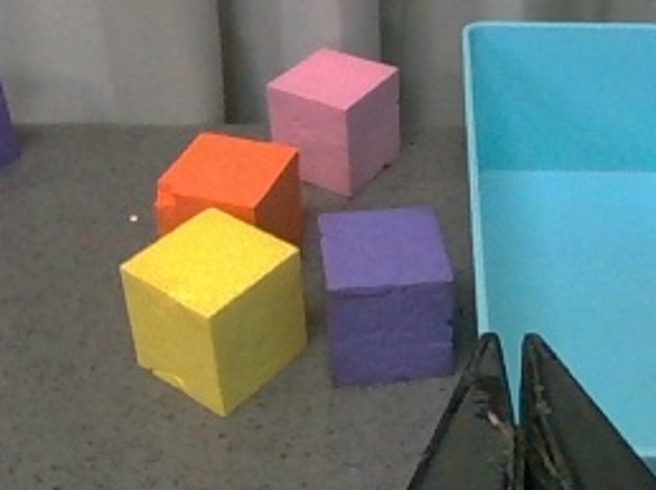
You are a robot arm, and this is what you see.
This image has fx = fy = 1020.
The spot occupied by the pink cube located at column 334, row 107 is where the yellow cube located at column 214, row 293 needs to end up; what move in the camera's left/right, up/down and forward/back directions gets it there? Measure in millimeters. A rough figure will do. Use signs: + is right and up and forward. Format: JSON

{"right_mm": 42, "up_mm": 86, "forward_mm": 160}

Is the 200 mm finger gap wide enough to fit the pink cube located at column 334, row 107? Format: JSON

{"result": true}

